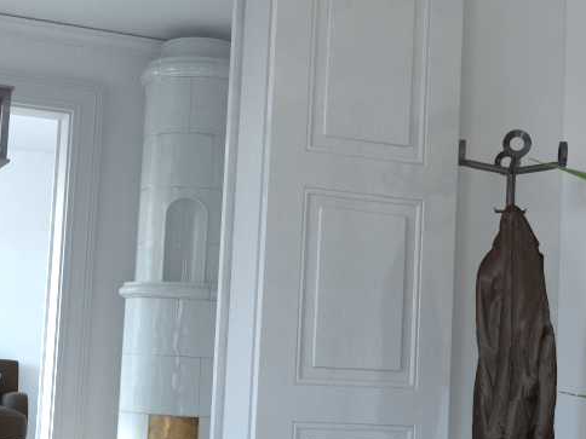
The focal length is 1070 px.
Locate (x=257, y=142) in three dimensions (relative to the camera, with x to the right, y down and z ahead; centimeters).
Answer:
(-11, -24, 341)

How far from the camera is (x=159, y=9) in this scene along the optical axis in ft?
19.1

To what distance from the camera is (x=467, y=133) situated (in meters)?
3.68

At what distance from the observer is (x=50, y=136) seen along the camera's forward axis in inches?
368

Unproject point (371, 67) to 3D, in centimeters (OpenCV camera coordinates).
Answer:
(25, -48, 345)

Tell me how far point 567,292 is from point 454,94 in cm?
79

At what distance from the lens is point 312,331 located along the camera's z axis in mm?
3284

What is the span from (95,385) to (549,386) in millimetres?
3580

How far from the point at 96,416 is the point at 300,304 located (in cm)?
317

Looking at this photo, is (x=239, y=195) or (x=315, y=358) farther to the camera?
(x=239, y=195)

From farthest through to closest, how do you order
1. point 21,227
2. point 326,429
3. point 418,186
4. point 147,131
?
point 21,227
point 147,131
point 418,186
point 326,429

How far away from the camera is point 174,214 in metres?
5.95

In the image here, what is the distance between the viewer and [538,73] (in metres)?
3.82

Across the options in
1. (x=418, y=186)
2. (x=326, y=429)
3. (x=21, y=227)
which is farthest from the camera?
(x=21, y=227)

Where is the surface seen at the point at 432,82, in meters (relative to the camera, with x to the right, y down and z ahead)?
(0.45, -0.44, 3.54)

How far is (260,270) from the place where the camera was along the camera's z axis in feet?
10.7

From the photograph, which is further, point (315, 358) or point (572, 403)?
point (572, 403)

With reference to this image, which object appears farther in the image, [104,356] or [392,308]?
[104,356]

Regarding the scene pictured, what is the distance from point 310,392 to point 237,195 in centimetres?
70

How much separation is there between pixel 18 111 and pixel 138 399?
1832 mm

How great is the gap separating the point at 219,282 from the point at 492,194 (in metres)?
0.97

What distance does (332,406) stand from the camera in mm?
3278

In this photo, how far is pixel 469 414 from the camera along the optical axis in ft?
11.7
